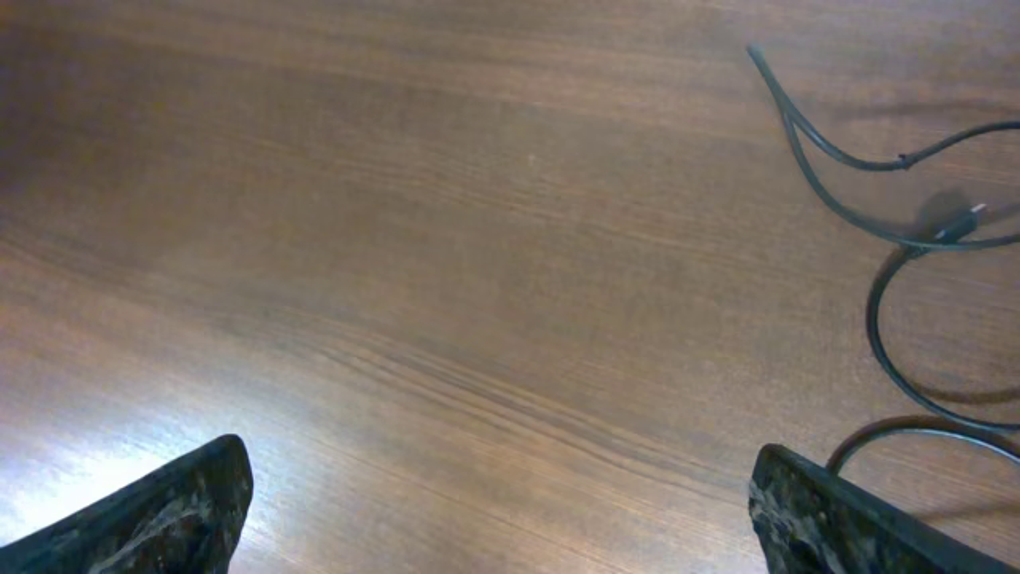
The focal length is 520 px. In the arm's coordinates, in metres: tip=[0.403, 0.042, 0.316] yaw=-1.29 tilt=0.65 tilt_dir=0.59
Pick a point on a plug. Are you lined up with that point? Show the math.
Plug: at (955, 224)
Going straight down, the gripper lands at: (598, 404)
Gap right in the picture ≈ 0.256 m
Gap up in the picture ≈ 0.129 m
Picture right, in the arm's axes = (cos(yaw), sin(yaw)) = (cos(-1.29), sin(-1.29)) = (0.277, -0.961)
Picture up, in the arm's axes = (-sin(yaw), cos(yaw)) = (0.961, 0.277)
Move = gap right × picture right + gap up × picture up = 0.256 × (0.277, -0.961) + 0.129 × (0.961, 0.277) = (0.195, -0.210) m
Target = tip + move = (0.403, 0.042) + (0.195, -0.210) = (0.598, -0.168) m
Distance to move = √(0.195² + (-0.210)²) = 0.287 m
Lined up (within 0.02 m)? 0.287 ≥ 0.02, so no
